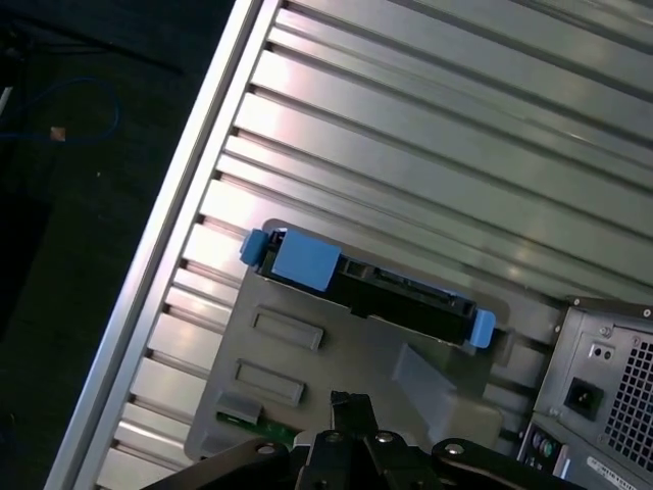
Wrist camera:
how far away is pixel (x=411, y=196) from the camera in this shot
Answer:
13.4 inches.
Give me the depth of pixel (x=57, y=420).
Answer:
44.5 inches.
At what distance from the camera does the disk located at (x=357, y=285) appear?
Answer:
7.2 inches.
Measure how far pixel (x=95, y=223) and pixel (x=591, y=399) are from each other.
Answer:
48.0 inches.
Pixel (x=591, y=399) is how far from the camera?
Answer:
11.5 inches.
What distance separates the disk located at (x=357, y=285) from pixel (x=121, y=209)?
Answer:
44.9 inches.
